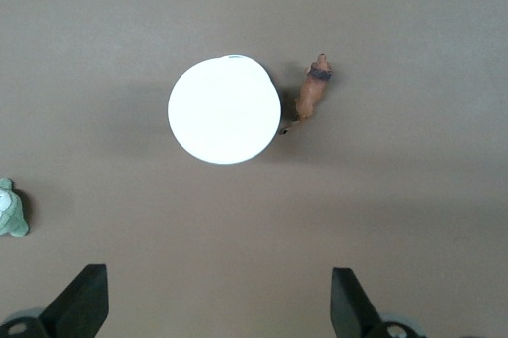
How much does the wrist need to advance for the fingertips to be even with the lion statue seen at column 313, row 92? Round it. Answer: 39 cm
How far is the lion statue seen at column 313, row 92 laterally from where the fingertips are? Round it. Answer: right 11 cm
How much up-down offset separates the lion statue seen at column 313, row 92 from the TCP's approach line in the tool frame? Round it. Answer: up 10 cm
